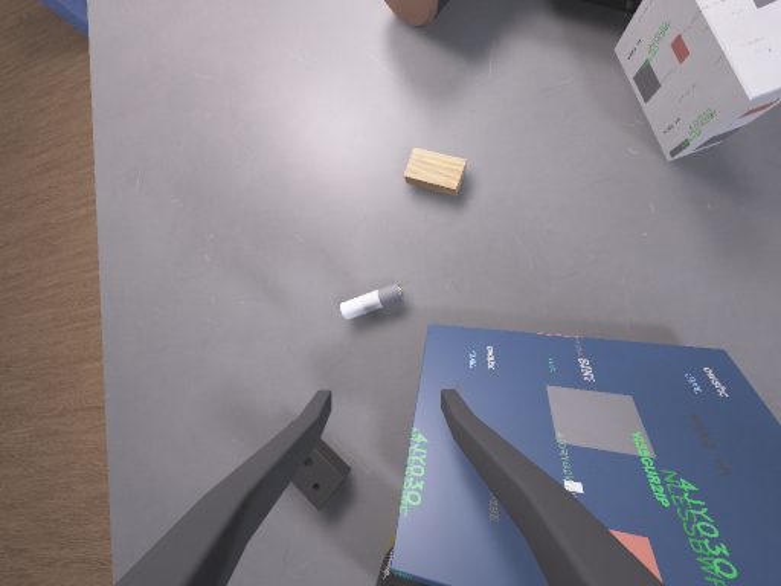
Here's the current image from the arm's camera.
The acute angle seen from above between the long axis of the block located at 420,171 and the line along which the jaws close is 21°.
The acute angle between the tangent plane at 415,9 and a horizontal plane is 90°.
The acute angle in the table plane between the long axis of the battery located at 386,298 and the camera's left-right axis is 19°.
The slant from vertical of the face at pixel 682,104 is 0°.
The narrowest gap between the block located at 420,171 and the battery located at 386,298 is 8.1 centimeters.
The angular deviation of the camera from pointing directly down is 14°.
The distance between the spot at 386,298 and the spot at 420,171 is 10.2 centimeters.
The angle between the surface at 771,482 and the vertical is 47°.
